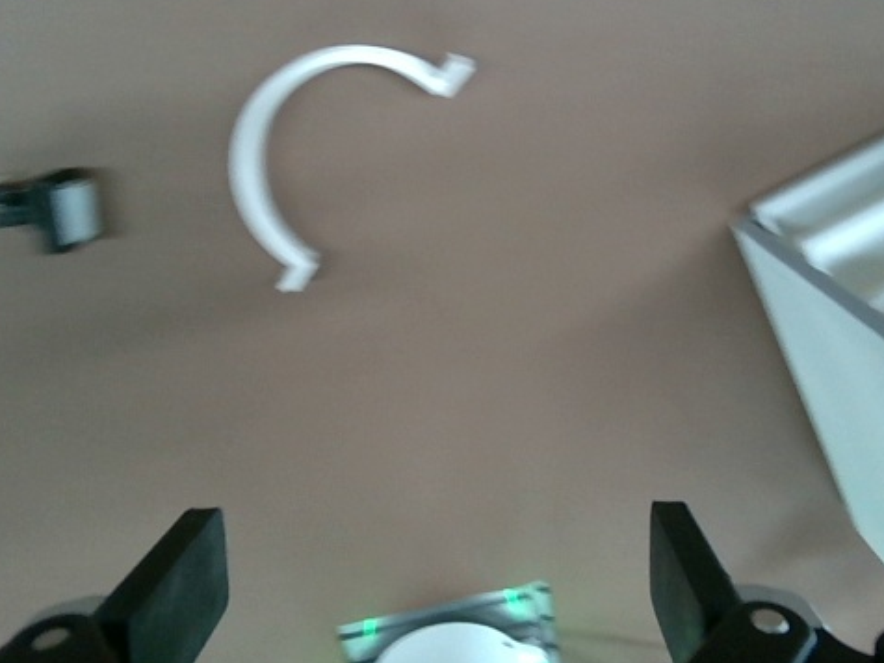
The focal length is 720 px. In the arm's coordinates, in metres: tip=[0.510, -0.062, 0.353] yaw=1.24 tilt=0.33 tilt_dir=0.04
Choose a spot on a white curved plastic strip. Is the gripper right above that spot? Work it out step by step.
White curved plastic strip: at (446, 80)
Going straight down, the gripper lands at: (404, 139)
Error right in the picture ≈ 0.029 m
Error up in the picture ≈ 0.041 m
Picture right, in the arm's axes = (cos(yaw), sin(yaw)) = (cos(1.24), sin(1.24)) = (0.325, 0.946)
Picture up, in the arm's axes = (-sin(yaw), cos(yaw)) = (-0.946, 0.325)
Move = error right × picture right + error up × picture up = 0.029 × (0.325, 0.946) + 0.041 × (-0.946, 0.325) = (-0.029, 0.041) m
New position = tip + move = (0.510, -0.062) + (-0.029, 0.041) = (0.481, -0.021) m
Length of the move = √((-0.029)² + 0.041²) = 0.050 m
Lined up (within 0.02 m)? 0.050 ≥ 0.02, so no
